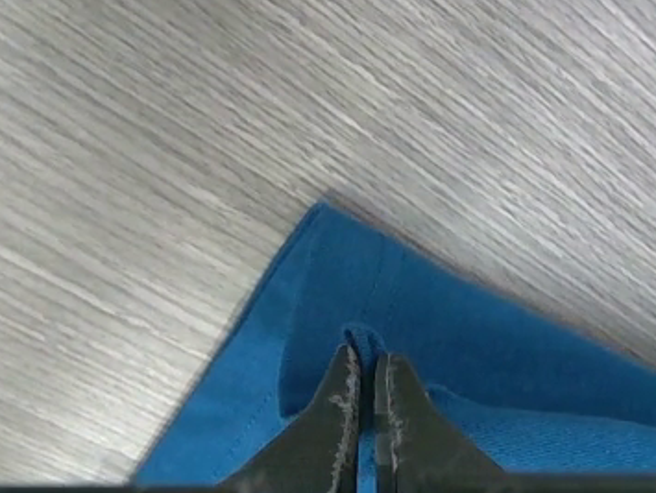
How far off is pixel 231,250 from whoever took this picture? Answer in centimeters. approx. 19.7 cm
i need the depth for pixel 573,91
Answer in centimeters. approx. 19.5 cm
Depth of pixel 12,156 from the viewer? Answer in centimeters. approx. 18.4 cm
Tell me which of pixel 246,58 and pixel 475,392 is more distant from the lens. pixel 475,392
